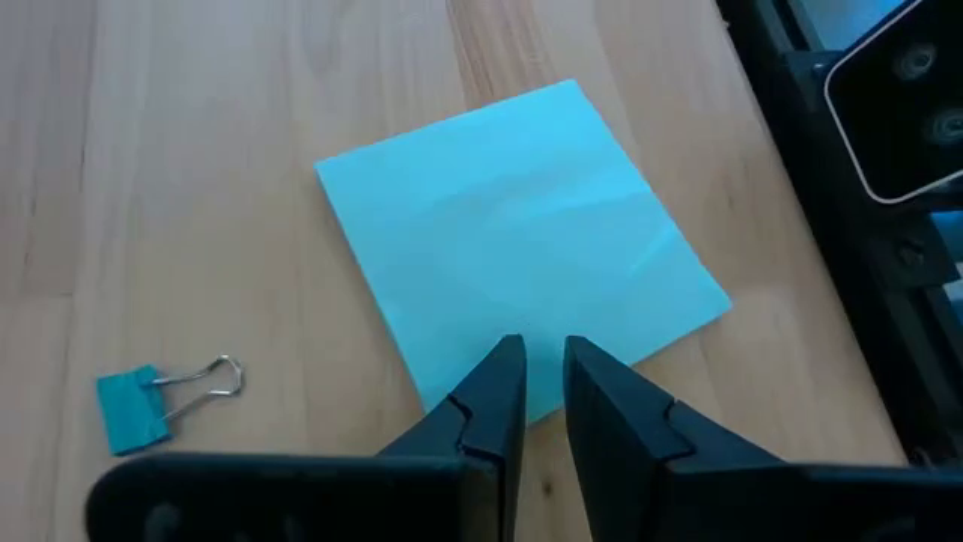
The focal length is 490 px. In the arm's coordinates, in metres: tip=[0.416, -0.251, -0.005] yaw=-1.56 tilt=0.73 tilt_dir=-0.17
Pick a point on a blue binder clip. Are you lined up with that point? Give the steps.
Blue binder clip: at (139, 410)
Going straight down, the gripper lands at: (531, 360)
Gap right in the image ≈ -0.076 m
Gap up in the image ≈ -0.012 m
Image right, in the arm's axes = (cos(yaw), sin(yaw)) = (cos(-1.56), sin(-1.56)) = (0.011, -1.000)
Image up, in the arm's axes = (-sin(yaw), cos(yaw)) = (1.000, 0.011)
Move = gap right × image right + gap up × image up = -0.076 × (0.011, -1.000) + (-0.012) × (1.000, 0.011) = (-0.013, 0.076) m
Goal = tip + move = (0.416, -0.251) + (-0.013, 0.076) = (0.403, -0.175) m
Length of the move = √((-0.013)² + 0.076²) = 0.077 m
Lined up (within 0.02 m)? 0.077 ≥ 0.02, so no
